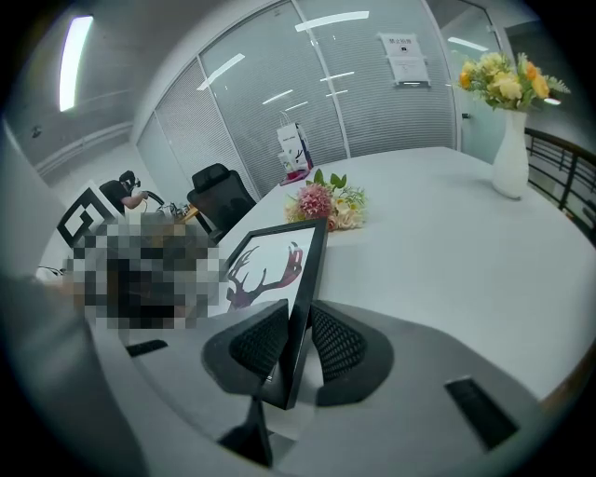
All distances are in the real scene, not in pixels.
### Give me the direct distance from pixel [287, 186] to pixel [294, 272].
56 centimeters.

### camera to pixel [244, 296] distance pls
14 centimeters.

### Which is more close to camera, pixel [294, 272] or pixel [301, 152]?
Pixel [294, 272].

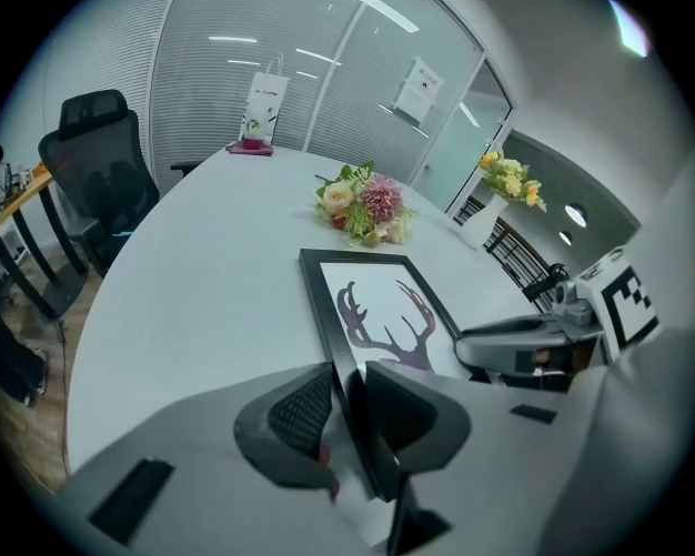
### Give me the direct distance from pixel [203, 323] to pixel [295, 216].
18 centimeters.

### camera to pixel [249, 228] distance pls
18 centimeters.

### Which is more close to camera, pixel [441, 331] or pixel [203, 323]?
Pixel [203, 323].

